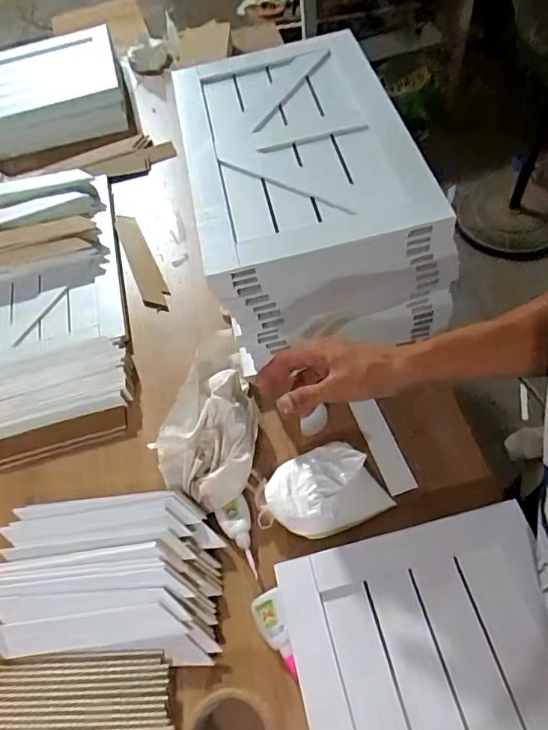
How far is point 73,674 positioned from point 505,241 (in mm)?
2149

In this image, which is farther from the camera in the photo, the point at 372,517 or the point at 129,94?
the point at 129,94

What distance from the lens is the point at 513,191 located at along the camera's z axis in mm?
2059

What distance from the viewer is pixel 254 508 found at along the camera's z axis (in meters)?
0.648

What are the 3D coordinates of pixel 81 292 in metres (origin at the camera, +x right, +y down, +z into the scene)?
(-0.331, -0.126, 0.882)

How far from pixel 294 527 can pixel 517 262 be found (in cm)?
194.1

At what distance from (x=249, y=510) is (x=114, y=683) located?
0.233 meters

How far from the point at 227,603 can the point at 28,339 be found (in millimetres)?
523

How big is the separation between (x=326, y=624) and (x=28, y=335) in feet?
2.075

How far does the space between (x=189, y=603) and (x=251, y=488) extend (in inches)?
5.99

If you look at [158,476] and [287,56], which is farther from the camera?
[287,56]

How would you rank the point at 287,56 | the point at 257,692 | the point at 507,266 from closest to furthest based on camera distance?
the point at 257,692
the point at 287,56
the point at 507,266

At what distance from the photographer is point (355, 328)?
67.4cm

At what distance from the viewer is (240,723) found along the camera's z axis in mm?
530

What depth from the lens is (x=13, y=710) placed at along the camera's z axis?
54.7cm

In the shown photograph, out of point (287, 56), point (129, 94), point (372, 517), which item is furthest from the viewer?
point (129, 94)

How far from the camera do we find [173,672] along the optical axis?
556mm

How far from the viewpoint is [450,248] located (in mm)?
586

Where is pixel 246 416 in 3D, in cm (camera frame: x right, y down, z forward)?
(-3.6, 6.8, 67.7)

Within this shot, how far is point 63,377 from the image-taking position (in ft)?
2.506

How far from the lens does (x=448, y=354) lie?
49.1cm

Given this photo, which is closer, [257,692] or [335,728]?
[335,728]

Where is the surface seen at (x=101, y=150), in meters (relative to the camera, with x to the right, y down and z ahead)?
(-0.366, -0.455, 1.084)
